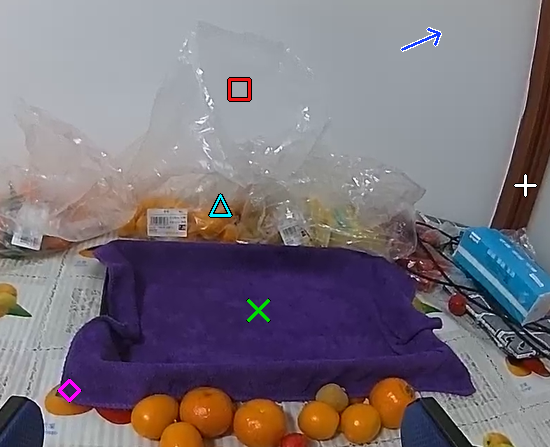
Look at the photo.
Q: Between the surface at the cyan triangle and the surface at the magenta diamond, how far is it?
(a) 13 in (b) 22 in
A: a
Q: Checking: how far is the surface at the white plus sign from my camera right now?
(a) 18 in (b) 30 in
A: b
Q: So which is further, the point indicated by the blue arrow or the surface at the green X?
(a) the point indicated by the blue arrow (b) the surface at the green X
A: a
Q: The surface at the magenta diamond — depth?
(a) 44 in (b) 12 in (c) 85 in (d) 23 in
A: b
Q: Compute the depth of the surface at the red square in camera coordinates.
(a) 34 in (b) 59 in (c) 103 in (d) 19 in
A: d
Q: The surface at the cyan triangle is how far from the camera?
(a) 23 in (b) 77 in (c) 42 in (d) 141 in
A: a
